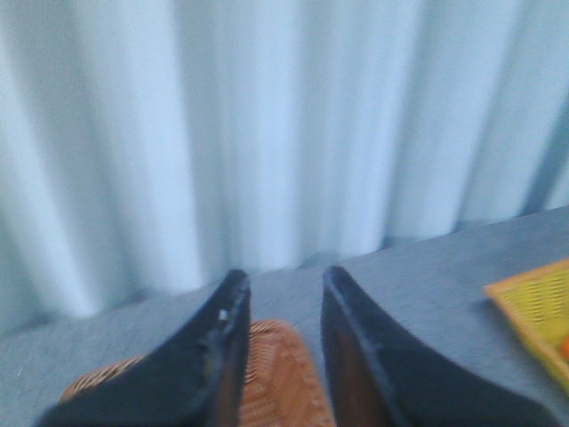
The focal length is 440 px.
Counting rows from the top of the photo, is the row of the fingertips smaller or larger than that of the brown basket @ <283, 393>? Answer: smaller
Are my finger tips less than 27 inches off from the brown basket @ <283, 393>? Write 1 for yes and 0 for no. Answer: 1
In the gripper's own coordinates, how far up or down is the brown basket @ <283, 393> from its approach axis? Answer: 10.8 inches down
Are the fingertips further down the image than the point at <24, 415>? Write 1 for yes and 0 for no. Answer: 0
